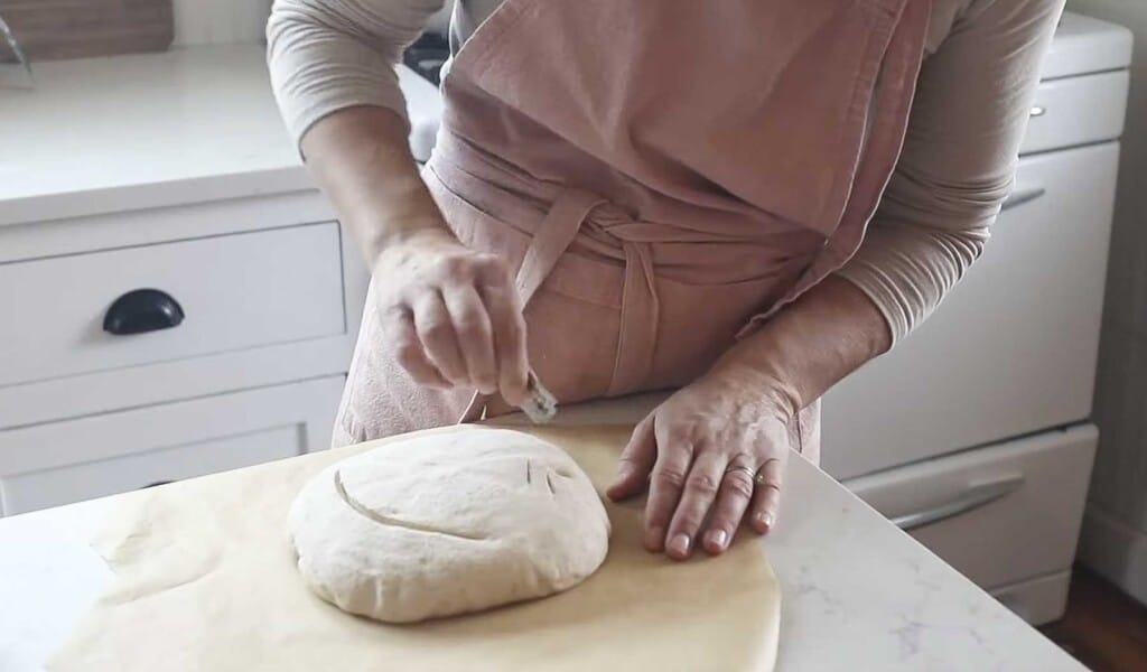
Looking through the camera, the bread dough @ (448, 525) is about 1.51 m away.
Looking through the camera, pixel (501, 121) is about 1.69 m away.
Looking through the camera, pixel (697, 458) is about 1.59 m away.
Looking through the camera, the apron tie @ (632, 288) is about 1.67 m away.
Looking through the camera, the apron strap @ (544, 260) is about 1.67 m away.
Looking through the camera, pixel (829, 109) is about 1.64 m away.
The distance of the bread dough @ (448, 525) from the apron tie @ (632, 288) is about 0.27 m.
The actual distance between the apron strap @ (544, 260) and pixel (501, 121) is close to 0.12 m.
